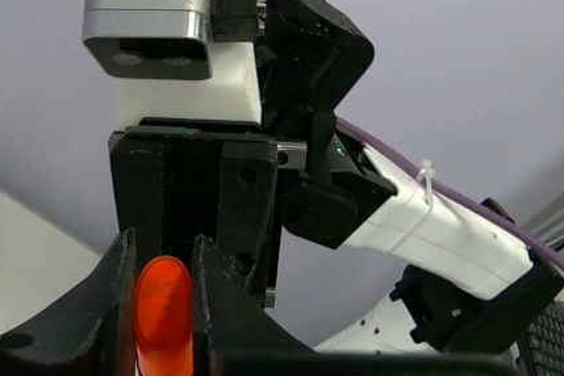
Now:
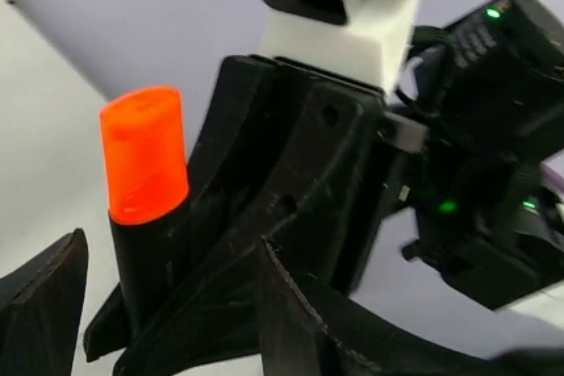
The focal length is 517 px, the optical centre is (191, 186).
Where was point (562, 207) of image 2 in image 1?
[365, 150]
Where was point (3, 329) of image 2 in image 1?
on the gripper
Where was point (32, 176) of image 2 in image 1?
out of view
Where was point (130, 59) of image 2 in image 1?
out of view
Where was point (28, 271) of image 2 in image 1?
on the gripper
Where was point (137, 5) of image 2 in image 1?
out of view
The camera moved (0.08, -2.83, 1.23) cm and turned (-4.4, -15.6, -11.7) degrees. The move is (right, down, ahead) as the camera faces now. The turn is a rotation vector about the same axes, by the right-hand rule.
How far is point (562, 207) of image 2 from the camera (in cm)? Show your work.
Same point in image 1: (365, 150)
Lens distortion: small
Without the rotation = (365, 150) rotated by (4.4, 15.6, 11.7) degrees = (552, 159)
Shift in y = 159 − 207 = -48 px
Pixels from centre = 159 − 186 = -27 px
Depth = (focal length × move down − pixels from centre × move ahead) / shift = (517 × (-2.83) − (-27) × 1.23) / (-48) = (-1463.11 − (-33.21)) / (-48) = -1429.9 / (-48) = 29.8 cm
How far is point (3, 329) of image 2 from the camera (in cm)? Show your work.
Same point in image 1: it moves with the camera, so can't triangulate
Depth ≈ 8.4 cm
